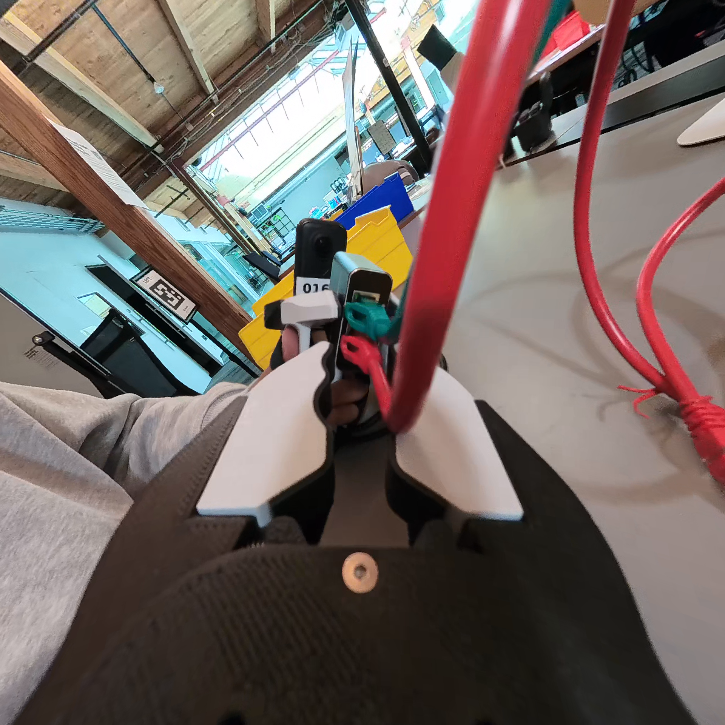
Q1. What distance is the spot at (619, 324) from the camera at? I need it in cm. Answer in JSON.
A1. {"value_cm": 18.4}

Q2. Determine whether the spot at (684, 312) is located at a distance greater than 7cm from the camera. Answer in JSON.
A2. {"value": true}

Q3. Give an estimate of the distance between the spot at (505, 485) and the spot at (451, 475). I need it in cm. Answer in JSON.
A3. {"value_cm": 1.2}

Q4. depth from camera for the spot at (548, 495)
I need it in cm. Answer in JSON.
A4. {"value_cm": 6.8}

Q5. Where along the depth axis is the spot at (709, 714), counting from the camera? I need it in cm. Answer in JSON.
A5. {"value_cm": 8.0}

